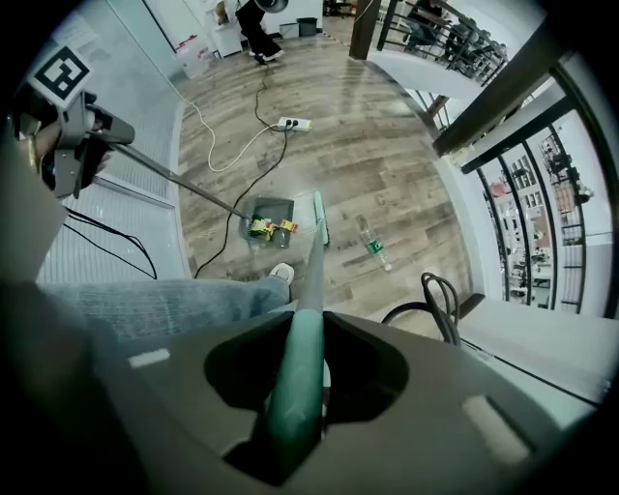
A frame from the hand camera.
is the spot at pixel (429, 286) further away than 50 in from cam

Nope.

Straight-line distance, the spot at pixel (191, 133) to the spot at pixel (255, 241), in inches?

44.0

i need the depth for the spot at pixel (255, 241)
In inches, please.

29.9

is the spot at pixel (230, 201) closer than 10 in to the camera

Nope.

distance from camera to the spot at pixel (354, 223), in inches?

29.8

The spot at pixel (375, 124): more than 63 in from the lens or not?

Nope.

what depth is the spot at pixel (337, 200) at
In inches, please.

30.3

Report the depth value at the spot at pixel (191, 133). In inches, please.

32.8

